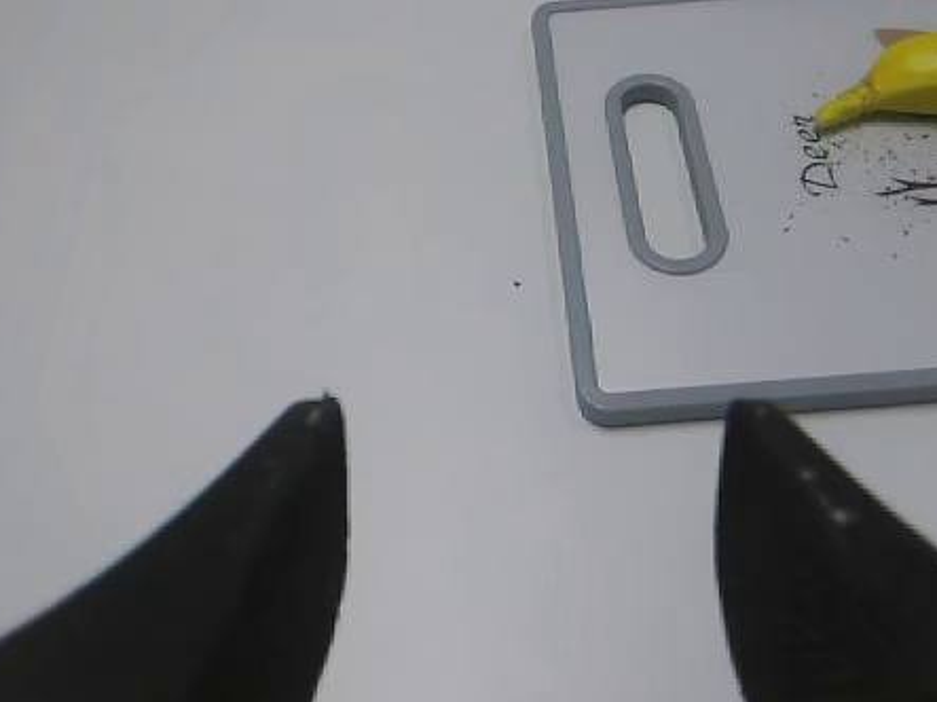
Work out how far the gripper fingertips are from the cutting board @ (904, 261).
32.2 cm
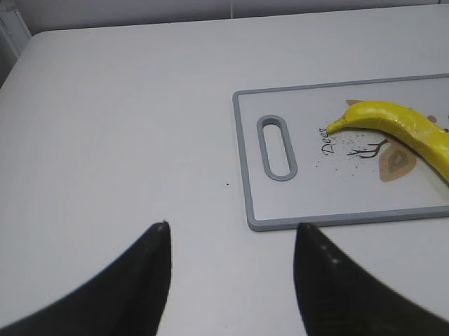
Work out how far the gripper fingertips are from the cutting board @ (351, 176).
32.0 cm
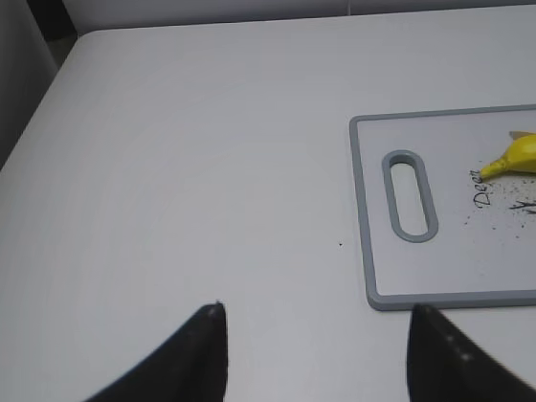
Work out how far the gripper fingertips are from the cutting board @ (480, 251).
30.4 cm
